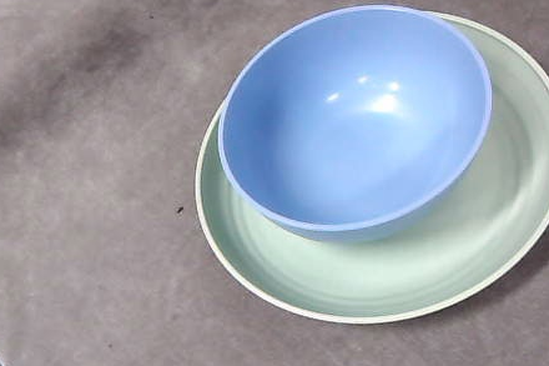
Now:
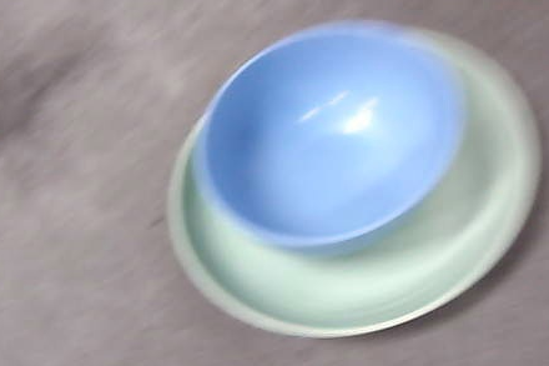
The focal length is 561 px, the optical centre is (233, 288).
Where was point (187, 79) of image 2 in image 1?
[208, 64]
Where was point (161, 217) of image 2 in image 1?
[185, 205]
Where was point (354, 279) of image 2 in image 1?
[385, 264]
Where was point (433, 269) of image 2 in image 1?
[467, 252]
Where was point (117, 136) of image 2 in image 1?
[139, 124]
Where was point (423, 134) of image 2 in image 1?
[455, 113]
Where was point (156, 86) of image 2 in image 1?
[177, 72]
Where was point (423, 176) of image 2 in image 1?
[456, 157]
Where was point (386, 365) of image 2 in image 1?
[419, 351]
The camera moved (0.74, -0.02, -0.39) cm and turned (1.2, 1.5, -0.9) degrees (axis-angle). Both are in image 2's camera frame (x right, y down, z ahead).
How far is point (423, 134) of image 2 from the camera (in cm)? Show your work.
Same point in image 1: (455, 113)
Lens distortion: small
Without the rotation = (455, 113) rotated by (-1.2, -1.5, 0.9) degrees = (439, 131)
Shift in x = 439 - 423 = 16 px
Pixels from centre = 439 - 233 = 206 px
Depth = (focal length × move right - pixels from centre × move ahead) / shift = (561 × 0.74 - 206 × (-0.39)) / 16 = (415.14 - (-80.34)) / 16 = 495.48 / 16 = 31.0 cm
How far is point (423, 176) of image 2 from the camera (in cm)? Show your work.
Same point in image 1: (456, 157)
Lens distortion: small
Without the rotation = (456, 157) rotated by (-1.2, -1.5, 0.9) degrees = (440, 174)
Shift in x = 440 - 423 = 17 px
Pixels from centre = 440 - 233 = 207 px
Depth = (focal length × move right - pixels from centre × move ahead) / shift = (561 × 0.74 - 207 × (-0.39)) / 17 = (415.14 - (-80.73)) / 17 = 495.87 / 17 = 29.2 cm
